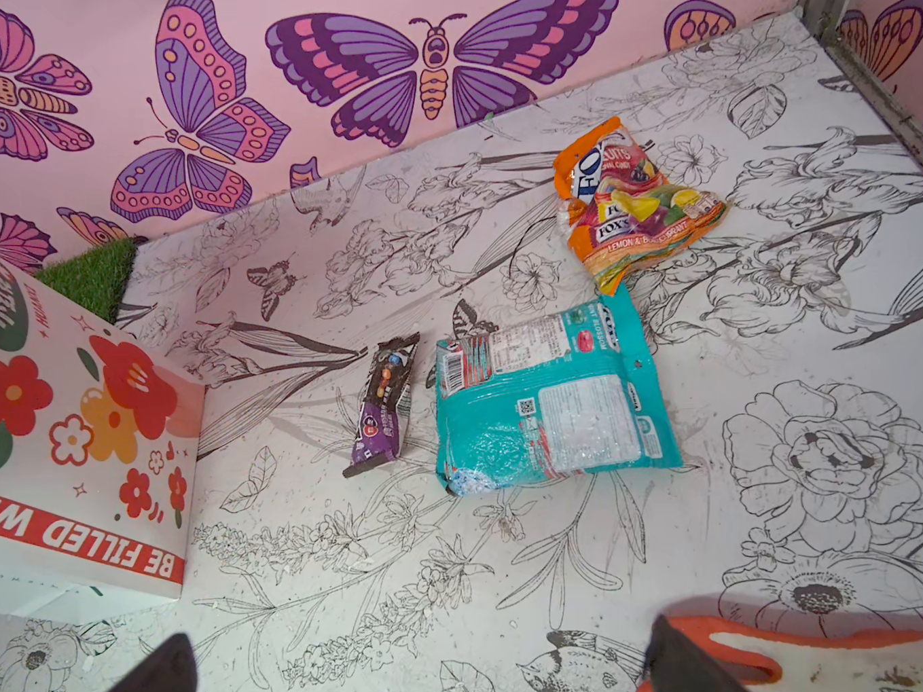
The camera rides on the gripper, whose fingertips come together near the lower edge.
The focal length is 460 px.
What is the current distance between the fingertips and the teal packet, in cm? Leave out the unit.
26.3
